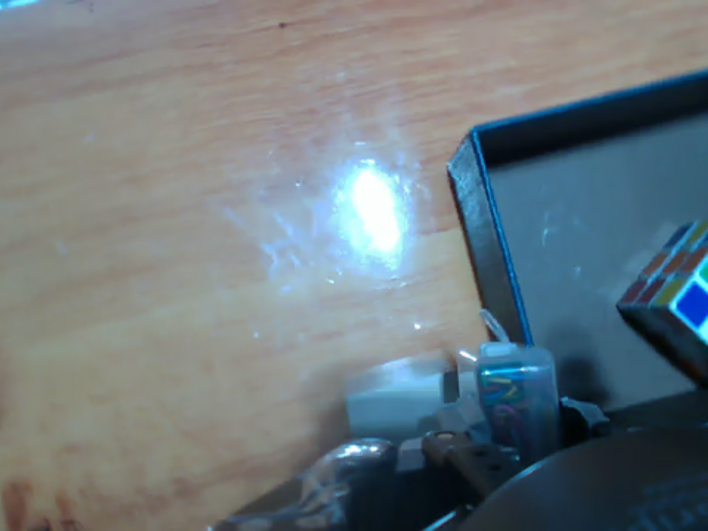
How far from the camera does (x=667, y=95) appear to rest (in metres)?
0.291

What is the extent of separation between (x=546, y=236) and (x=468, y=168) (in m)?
0.072

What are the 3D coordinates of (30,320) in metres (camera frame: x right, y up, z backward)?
(-0.156, -0.027, -0.336)

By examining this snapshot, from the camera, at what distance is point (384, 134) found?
13.48 inches

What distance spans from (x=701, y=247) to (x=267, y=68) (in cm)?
22.6

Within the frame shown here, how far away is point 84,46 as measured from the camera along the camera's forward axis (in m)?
0.344

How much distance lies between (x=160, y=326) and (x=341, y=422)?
0.332 ft

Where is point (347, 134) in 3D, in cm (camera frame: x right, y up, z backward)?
(-0.3, 6.7, -34.2)

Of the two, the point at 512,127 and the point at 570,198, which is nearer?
the point at 512,127

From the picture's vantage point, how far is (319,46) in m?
0.345

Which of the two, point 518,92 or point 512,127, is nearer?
point 512,127

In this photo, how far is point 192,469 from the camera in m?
0.332

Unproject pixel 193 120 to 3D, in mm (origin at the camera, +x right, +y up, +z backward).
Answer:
(-80, 73, -342)

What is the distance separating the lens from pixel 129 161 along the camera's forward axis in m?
0.341

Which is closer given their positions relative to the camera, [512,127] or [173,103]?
[512,127]

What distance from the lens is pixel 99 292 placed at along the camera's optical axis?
337 mm

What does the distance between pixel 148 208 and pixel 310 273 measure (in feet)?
0.282

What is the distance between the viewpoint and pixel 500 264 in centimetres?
27.6

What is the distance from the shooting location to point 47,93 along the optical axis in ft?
1.126

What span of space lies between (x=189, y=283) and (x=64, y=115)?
103 millimetres

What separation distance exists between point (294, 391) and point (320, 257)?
68mm
